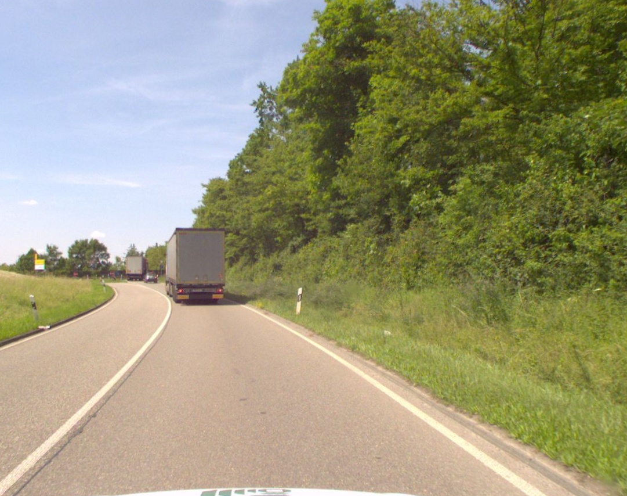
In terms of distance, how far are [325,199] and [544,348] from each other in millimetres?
21265

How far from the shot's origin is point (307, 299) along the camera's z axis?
24.2m

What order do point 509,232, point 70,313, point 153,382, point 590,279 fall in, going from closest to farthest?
1. point 153,382
2. point 590,279
3. point 509,232
4. point 70,313

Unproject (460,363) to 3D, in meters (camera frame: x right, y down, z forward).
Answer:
(2.04, 1.66, 8.39)

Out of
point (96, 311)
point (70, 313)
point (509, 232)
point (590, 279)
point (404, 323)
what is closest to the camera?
point (590, 279)

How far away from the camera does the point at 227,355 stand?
10472 mm

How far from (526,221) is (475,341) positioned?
2775 mm

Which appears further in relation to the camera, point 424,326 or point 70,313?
point 70,313

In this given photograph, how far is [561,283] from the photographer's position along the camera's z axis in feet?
35.7

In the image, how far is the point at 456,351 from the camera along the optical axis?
33.5 feet

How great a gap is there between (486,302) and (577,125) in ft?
15.2

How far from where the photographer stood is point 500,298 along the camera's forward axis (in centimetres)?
1095

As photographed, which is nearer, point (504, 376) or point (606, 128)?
point (504, 376)

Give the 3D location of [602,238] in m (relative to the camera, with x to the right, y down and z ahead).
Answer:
(4.58, -0.13, 9.91)

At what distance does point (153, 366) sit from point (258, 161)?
38353 millimetres

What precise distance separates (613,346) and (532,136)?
647 centimetres

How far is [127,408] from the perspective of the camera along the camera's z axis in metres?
6.20

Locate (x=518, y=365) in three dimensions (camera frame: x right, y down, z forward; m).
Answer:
(2.98, 1.75, 8.84)

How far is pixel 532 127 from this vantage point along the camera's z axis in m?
12.3

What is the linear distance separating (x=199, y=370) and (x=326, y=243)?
888 inches

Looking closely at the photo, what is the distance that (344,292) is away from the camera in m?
21.2

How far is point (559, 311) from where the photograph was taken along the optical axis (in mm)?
9797

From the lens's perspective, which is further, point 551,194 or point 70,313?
point 70,313
